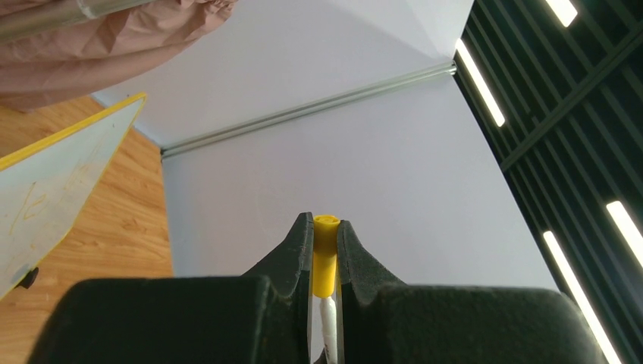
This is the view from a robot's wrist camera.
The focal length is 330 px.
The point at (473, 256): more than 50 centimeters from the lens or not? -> yes
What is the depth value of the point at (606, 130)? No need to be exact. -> approximately 217 centimeters
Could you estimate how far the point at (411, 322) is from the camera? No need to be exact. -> approximately 3 centimeters
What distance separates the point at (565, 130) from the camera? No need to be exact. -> approximately 248 centimeters
